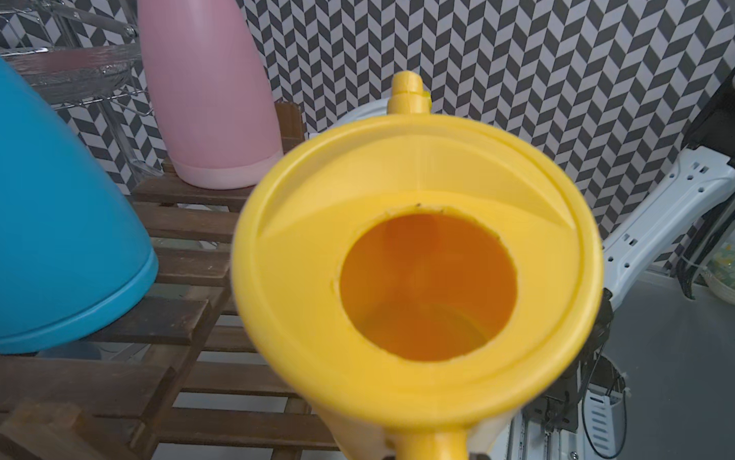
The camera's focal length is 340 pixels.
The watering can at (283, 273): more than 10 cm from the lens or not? No
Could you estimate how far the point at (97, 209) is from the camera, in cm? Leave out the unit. 16.7
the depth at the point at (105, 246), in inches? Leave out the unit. 6.7
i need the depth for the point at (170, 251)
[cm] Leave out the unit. 22.5
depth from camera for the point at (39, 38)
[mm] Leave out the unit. 546
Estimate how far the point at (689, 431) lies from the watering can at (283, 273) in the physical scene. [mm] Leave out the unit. 588
